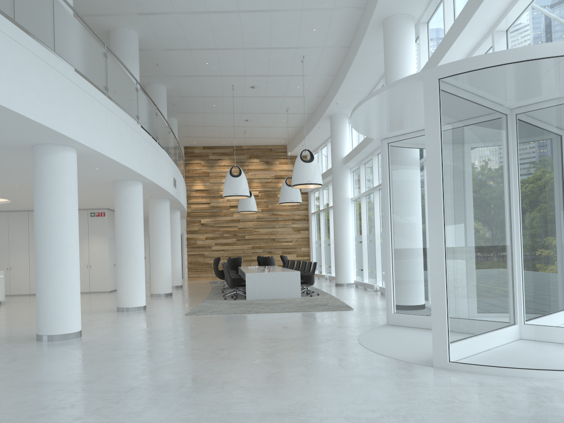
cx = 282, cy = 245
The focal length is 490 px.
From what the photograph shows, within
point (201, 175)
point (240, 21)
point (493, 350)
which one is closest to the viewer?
point (493, 350)

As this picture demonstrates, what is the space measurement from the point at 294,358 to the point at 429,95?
3.34 metres

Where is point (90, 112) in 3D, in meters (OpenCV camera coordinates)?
(-3.17, -2.19, 8.06)

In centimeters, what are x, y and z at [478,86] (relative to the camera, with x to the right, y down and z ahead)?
(198, -160, 491)

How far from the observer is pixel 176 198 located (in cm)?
1560

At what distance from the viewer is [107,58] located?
356 inches

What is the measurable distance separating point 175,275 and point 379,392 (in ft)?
51.1

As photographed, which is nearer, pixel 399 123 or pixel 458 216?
pixel 458 216

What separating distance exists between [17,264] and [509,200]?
57.5ft

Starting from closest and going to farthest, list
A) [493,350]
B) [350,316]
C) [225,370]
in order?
[493,350] → [225,370] → [350,316]

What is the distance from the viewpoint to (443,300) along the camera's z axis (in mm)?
5127

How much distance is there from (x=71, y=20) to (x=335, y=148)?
1114cm

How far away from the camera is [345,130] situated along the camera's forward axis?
17.5 meters

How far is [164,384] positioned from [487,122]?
13.6ft

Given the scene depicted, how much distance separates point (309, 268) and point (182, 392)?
10.2 meters

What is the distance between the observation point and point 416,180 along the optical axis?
25.5 ft

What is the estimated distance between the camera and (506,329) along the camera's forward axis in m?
4.79

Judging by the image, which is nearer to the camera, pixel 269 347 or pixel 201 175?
pixel 269 347

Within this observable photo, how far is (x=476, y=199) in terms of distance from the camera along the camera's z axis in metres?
4.93

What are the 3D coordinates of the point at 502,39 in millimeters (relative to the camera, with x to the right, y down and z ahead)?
(3011, -2811, 6685)

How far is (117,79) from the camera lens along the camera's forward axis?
31.3 feet

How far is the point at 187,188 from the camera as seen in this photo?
79.7ft

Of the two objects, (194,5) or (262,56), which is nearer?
(194,5)
